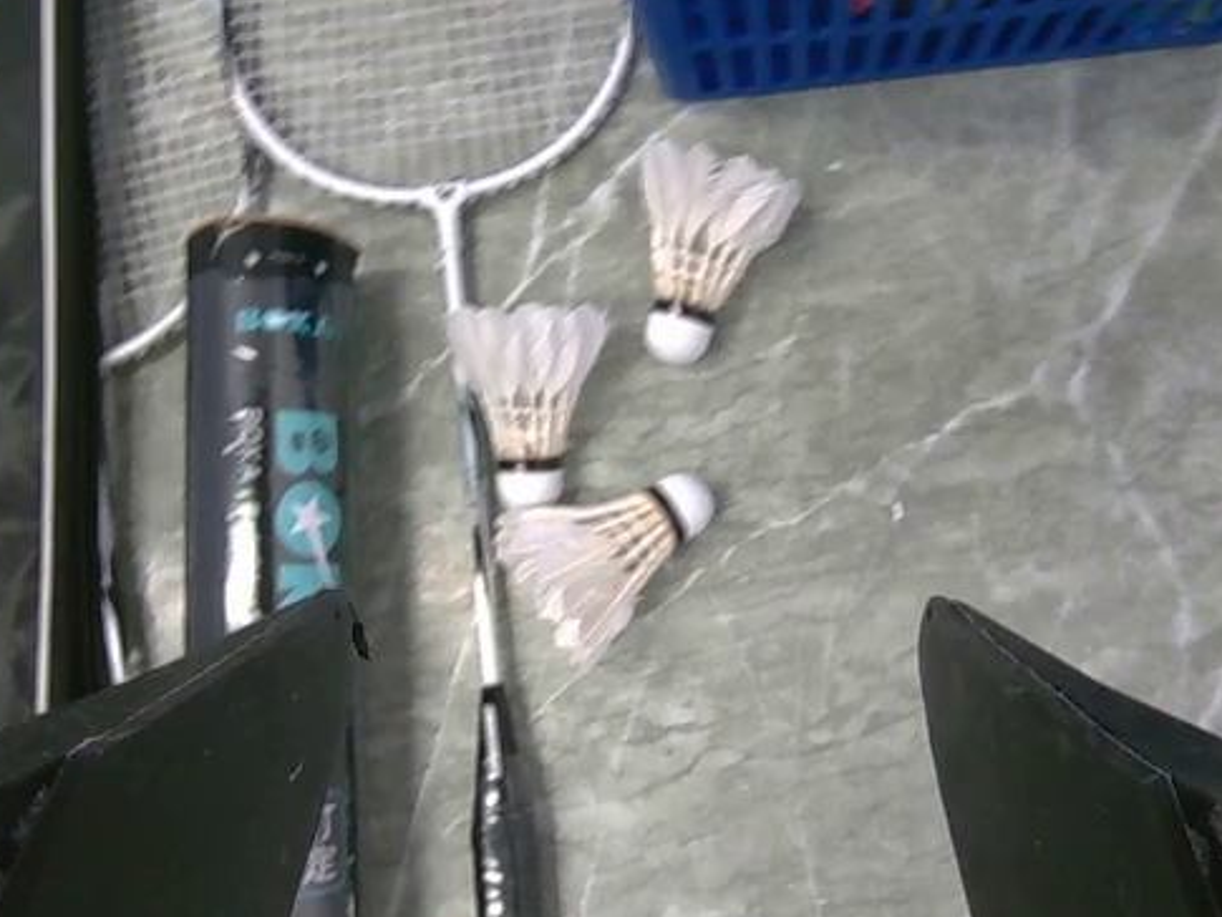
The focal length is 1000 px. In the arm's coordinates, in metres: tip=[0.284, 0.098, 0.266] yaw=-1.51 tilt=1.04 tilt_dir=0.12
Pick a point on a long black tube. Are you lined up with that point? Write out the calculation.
Long black tube: pixel (270, 280)
Where the gripper would land if lowered straight down: (727, 644)
Gap right in the image ≈ -0.169 m
Gap up in the image ≈ 0.137 m
Image right, in the arm's axes = (cos(yaw), sin(yaw)) = (cos(-1.51), sin(-1.51)) = (0.061, -0.998)
Image up, in the arm's axes = (-sin(yaw), cos(yaw)) = (0.998, 0.061)
Move = gap right × image right + gap up × image up = -0.169 × (0.061, -0.998) + 0.137 × (0.998, 0.061) = (0.126, 0.177) m
Target = tip + move = (0.284, 0.098) + (0.126, 0.177) = (0.410, 0.275) m
Length of the move = √(0.126² + 0.177²) = 0.217 m
Lined up (within 0.02 m)? 0.217 ≥ 0.02, so no
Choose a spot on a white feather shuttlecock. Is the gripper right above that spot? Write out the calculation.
White feather shuttlecock: pixel (716, 212)
Where the gripper would land if lowered straight down: (727, 644)
Gap right in the image ≈ 0.001 m
Gap up in the image ≈ 0.162 m
Image right, in the arm's axes = (cos(yaw), sin(yaw)) = (cos(-1.51), sin(-1.51)) = (0.061, -0.998)
Image up, in the arm's axes = (-sin(yaw), cos(yaw)) = (0.998, 0.061)
Move = gap right × image right + gap up × image up = 0.001 × (0.061, -0.998) + 0.162 × (0.998, 0.061) = (0.162, 0.009) m
Target = tip + move = (0.284, 0.098) + (0.162, 0.009) = (0.446, 0.107) m
Length of the move = √(0.162² + 0.009²) = 0.162 m
Lined up (within 0.02 m)? 0.162 ≥ 0.02, so no
